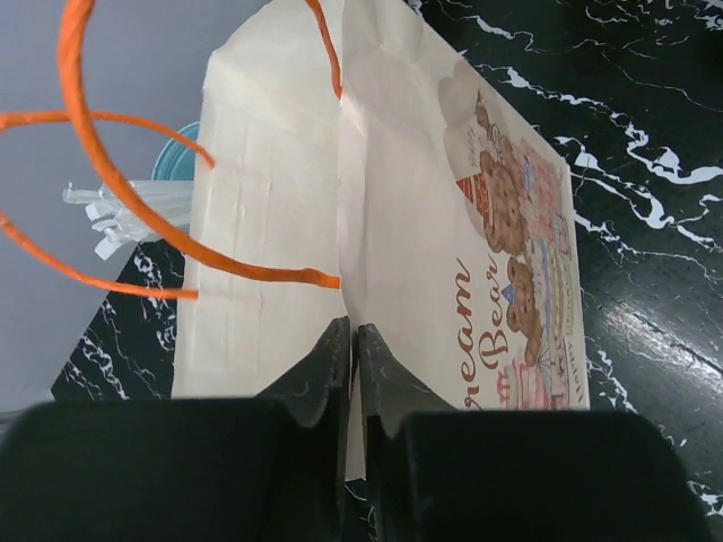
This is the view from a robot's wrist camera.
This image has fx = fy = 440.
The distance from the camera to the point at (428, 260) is 188 mm.
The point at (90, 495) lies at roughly 30 mm from the camera.
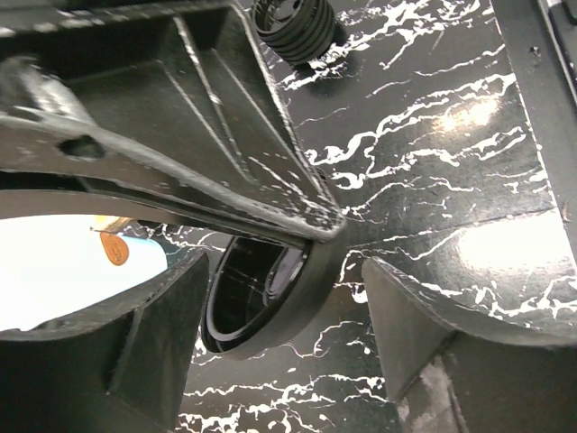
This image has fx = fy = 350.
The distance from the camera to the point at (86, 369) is 60 mm.
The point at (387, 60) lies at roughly 420 mm from the camera.
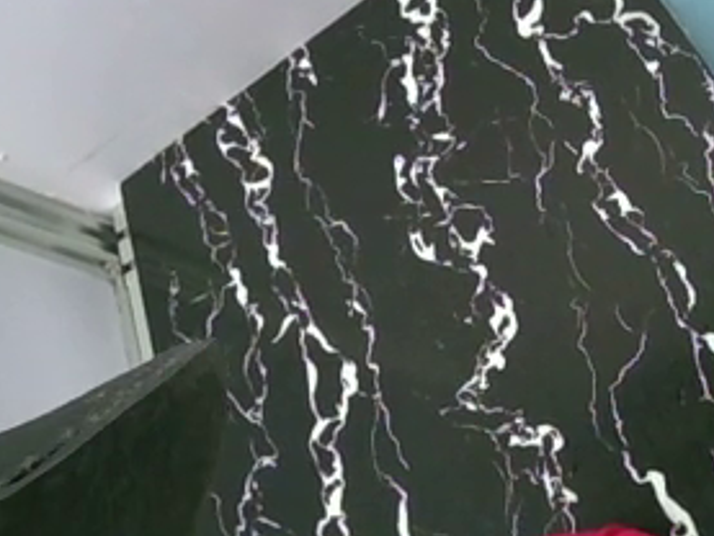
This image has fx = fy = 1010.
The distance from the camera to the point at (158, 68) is 696 mm.
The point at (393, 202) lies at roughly 623 mm from the camera.
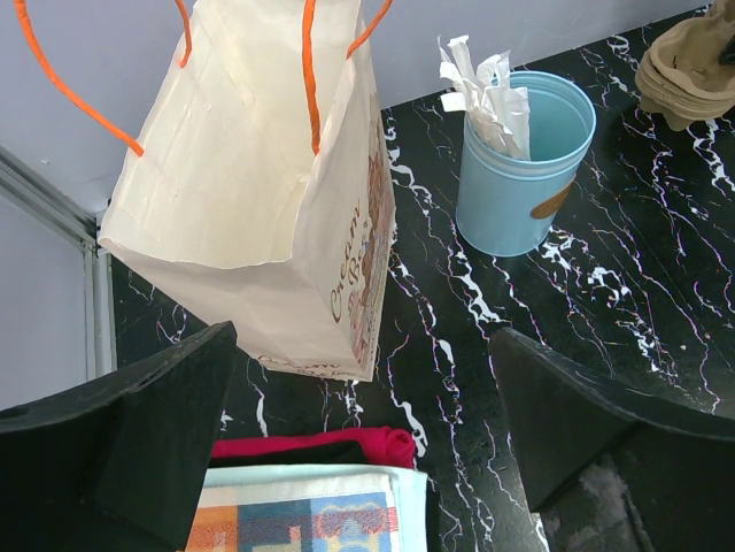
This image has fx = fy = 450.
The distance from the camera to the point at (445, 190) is 538 mm.
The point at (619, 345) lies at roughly 437 mm from the camera.
